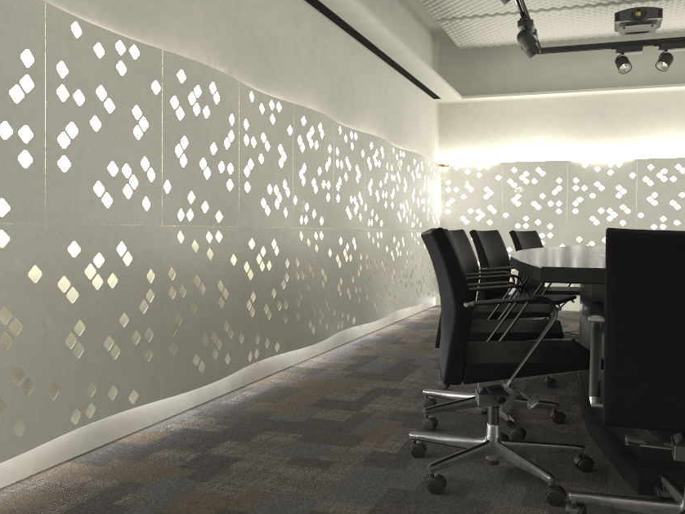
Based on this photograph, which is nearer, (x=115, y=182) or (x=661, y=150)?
(x=115, y=182)

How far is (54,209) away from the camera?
2156 millimetres

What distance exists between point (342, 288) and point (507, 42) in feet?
11.1

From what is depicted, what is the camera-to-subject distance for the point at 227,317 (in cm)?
317

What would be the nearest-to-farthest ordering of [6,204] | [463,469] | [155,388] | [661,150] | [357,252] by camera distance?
[6,204]
[463,469]
[155,388]
[357,252]
[661,150]

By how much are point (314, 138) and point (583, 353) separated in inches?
89.8

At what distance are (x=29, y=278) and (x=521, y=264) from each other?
4.83ft

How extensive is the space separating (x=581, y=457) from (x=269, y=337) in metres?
1.75

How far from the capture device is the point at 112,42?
242cm

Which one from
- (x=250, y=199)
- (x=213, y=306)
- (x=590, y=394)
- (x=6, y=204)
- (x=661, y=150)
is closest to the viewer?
(x=590, y=394)

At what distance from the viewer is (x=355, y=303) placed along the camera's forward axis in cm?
482

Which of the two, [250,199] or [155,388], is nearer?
[155,388]

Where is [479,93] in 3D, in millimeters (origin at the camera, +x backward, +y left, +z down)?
(-7127, -1349, -1611)

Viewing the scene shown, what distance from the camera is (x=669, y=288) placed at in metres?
1.57

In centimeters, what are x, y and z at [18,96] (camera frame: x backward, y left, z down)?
(-210, 94, -47)

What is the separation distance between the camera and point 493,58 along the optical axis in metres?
7.07

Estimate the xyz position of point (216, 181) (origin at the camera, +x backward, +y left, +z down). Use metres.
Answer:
(-3.07, 0.54, -0.32)

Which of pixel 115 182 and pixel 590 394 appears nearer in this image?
pixel 590 394

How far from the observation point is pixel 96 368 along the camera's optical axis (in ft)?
7.79

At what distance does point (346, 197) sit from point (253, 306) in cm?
138

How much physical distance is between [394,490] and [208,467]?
597 mm

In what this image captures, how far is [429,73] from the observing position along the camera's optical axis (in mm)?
5832

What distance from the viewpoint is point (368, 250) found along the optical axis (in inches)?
198
